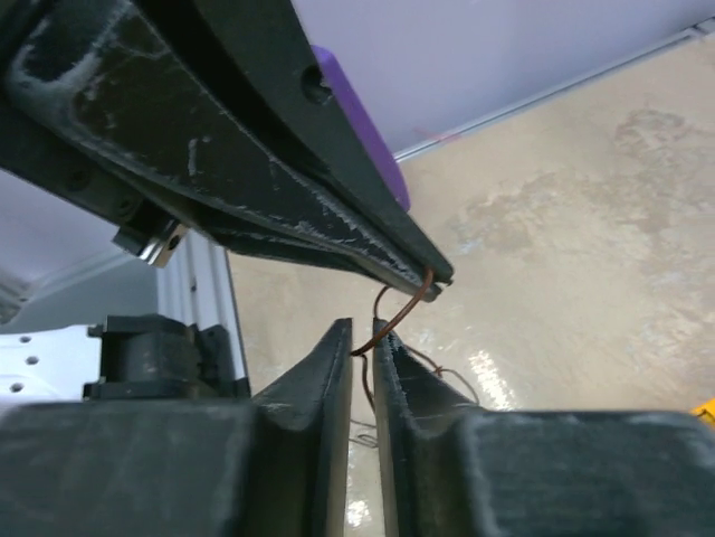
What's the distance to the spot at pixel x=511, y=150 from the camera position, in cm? roughly 51.6 centimetres
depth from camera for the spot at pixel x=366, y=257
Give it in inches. roughly 5.0 inches
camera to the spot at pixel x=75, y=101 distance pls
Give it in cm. roughly 6.6 centimetres
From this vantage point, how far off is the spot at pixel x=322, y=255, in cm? roughly 15.5 centimetres
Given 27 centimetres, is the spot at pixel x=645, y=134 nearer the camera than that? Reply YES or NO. NO
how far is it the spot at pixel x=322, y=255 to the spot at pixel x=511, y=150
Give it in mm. roughly 430 millimetres
